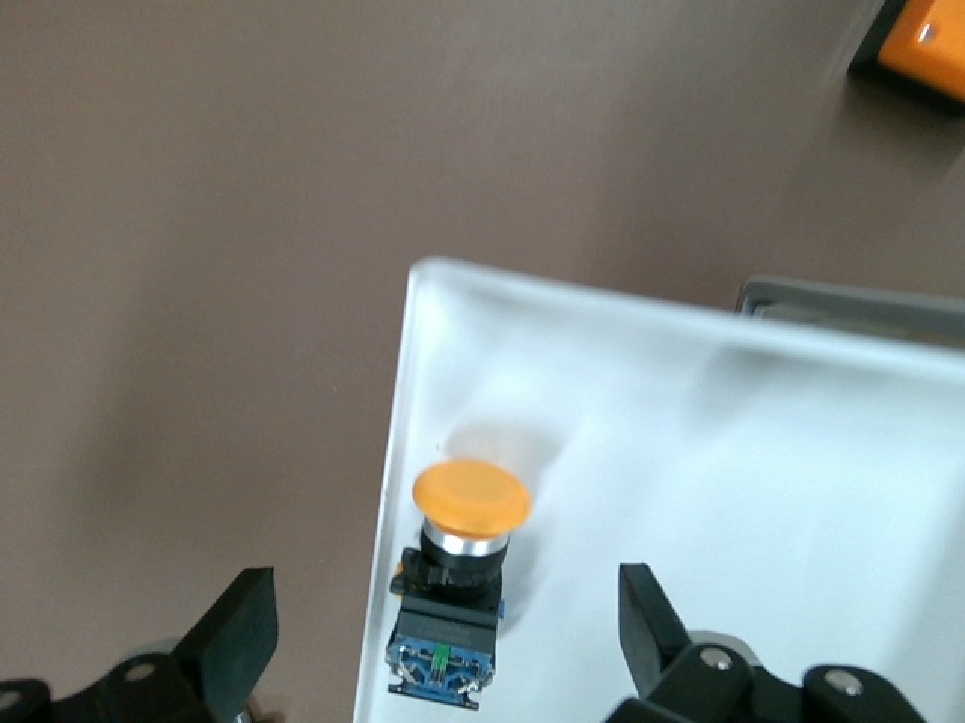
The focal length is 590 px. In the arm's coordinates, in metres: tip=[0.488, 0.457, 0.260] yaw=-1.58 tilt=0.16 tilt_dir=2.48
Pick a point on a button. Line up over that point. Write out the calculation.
Button: pixel (450, 595)
Spot straight below the gripper: (480, 445)
Gap right in the image ≈ -0.014 m
Gap up in the image ≈ -0.069 m
Image right, in the arm's axes = (cos(yaw), sin(yaw)) = (cos(-1.58), sin(-1.58)) = (-0.009, -1.000)
Image up, in the arm's axes = (-sin(yaw), cos(yaw)) = (1.000, -0.009)
Move = gap right × image right + gap up × image up = -0.014 × (-0.009, -1.000) + (-0.069) × (1.000, -0.009) = (-0.069, 0.015) m
Target = tip + move = (0.488, 0.457) + (-0.069, 0.015) = (0.419, 0.472) m
Distance to move = √((-0.069)² + 0.015²) = 0.071 m
Lined up before moving (within 0.02 m)? 0.071 ≥ 0.02, so no
